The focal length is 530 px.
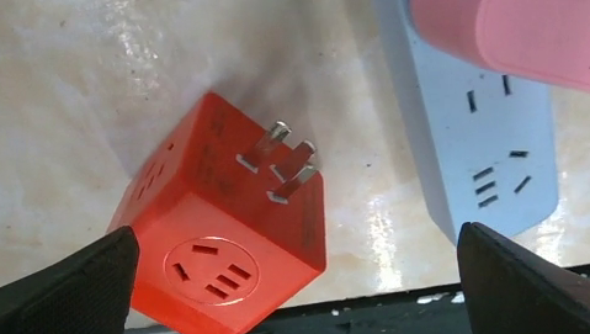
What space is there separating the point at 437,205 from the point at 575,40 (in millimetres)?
83

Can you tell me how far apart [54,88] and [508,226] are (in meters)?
0.18

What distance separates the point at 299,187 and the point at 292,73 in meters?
0.04

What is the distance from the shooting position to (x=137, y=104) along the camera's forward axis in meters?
0.21

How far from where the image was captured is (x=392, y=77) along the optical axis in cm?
18.0

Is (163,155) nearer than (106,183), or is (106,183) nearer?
(163,155)

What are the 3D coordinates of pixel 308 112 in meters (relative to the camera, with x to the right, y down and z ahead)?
(0.005, -0.021, 0.208)

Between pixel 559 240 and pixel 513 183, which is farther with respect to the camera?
pixel 559 240

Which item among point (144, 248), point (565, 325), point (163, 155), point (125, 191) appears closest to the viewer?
point (565, 325)

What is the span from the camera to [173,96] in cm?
20.5

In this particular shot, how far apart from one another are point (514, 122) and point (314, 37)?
0.07 meters

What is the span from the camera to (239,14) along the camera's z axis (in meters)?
0.19

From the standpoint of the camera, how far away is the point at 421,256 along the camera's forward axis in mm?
250

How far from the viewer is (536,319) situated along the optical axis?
0.10 m

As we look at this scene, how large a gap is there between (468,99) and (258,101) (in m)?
0.08

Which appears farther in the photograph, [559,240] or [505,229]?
[559,240]

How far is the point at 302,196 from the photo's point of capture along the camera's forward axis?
0.20 meters

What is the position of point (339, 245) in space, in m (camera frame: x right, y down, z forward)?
(0.020, 0.036, 0.247)

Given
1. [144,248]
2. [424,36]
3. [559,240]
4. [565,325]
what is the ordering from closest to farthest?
[565,325]
[424,36]
[144,248]
[559,240]

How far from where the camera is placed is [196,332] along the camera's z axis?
7.49 inches

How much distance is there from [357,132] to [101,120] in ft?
0.33

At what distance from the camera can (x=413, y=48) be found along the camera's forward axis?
0.15 metres

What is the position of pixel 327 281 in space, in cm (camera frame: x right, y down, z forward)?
(1.6, 5.6, 26.0)
